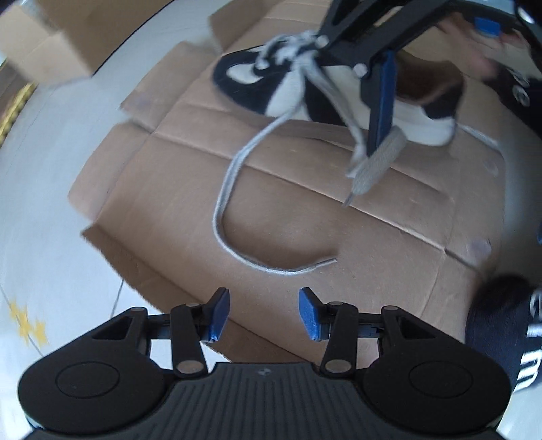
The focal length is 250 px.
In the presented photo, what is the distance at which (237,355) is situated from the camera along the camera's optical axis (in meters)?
0.18

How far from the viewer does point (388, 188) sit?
0.20m

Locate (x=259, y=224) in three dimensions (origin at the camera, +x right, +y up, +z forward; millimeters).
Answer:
(-4, 7, 217)

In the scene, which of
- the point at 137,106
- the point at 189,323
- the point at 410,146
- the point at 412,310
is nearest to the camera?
the point at 189,323

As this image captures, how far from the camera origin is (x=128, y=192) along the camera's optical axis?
0.25m

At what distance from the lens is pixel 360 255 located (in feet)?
0.64

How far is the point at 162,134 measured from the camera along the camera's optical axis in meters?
0.27

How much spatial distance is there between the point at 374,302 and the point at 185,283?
0.16 metres

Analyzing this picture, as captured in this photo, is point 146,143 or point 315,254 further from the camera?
point 146,143

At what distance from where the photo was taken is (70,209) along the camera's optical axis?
27.9 centimetres

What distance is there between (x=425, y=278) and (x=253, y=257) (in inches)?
5.88

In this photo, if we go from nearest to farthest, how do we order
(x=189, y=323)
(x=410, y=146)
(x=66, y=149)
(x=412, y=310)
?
(x=189, y=323), (x=412, y=310), (x=410, y=146), (x=66, y=149)

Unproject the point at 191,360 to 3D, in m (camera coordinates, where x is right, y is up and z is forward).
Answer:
(-0.020, -0.036, 0.062)

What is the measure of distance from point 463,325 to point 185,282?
253 millimetres

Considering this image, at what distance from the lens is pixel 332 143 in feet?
0.74

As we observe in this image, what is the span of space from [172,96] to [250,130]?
0.13 m

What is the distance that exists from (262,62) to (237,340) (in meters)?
0.24

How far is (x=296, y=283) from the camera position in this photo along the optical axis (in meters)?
0.20

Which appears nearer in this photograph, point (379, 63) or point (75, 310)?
point (379, 63)

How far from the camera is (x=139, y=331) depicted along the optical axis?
76 millimetres

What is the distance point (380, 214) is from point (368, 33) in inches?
5.81

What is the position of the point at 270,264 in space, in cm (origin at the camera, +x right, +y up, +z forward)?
(0.5, -2.6, 20.6)

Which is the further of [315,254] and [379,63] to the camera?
[315,254]
